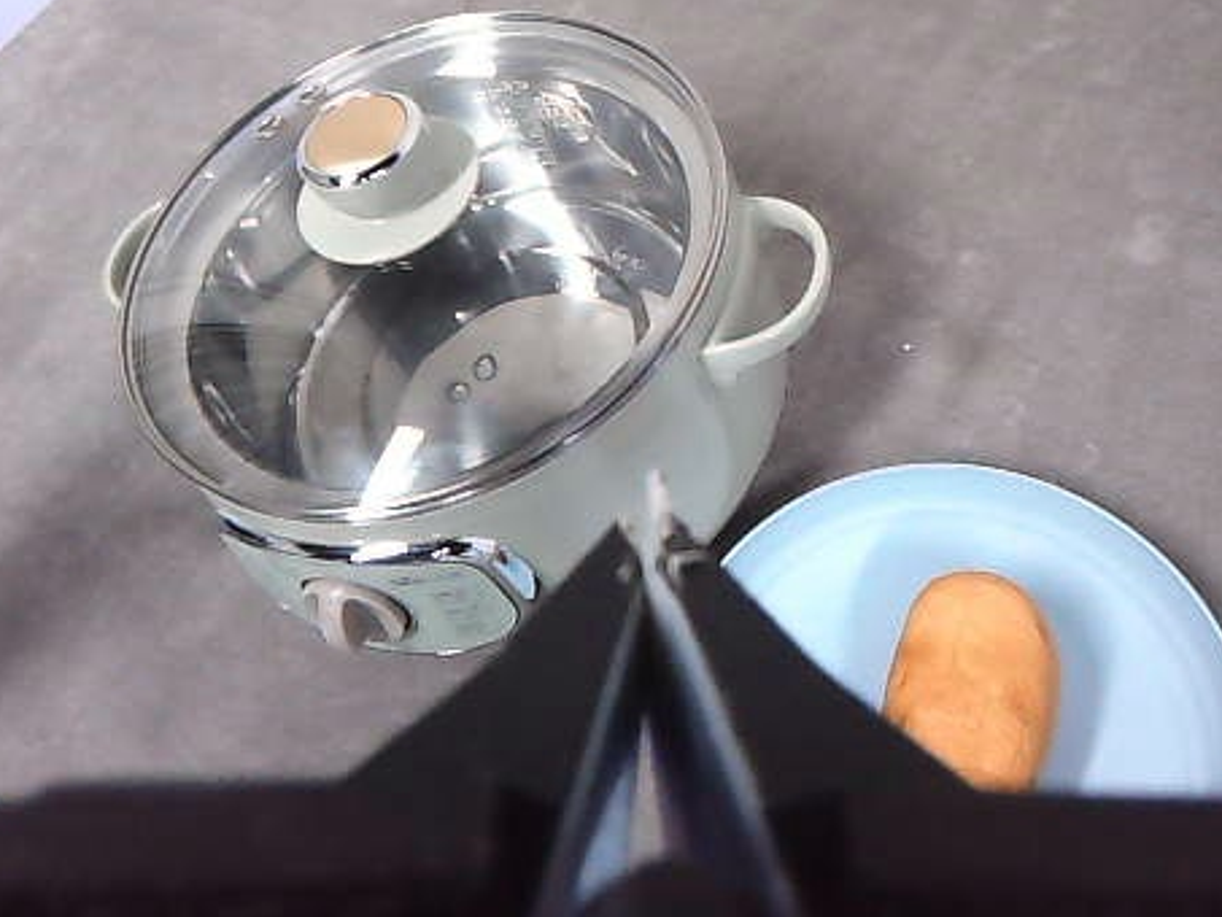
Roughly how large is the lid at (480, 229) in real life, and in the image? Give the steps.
Physical size ≈ 24.2 cm
Edges: (151, 436), (695, 96)
Apparent size = √((695 - 151)² + (436 - 96)²) = 642 px
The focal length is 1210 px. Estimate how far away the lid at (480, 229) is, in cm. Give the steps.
Distance = focal length × physical size / apparent size = 1210 × 24.2 / 642 = 45.6 cm
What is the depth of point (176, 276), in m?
0.489
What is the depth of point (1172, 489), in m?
0.472
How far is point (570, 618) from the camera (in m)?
0.103
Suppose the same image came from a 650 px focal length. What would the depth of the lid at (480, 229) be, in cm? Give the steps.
Distance = focal length × physical size / apparent size = 650 × 24.2 / 642 = 24.5 cm
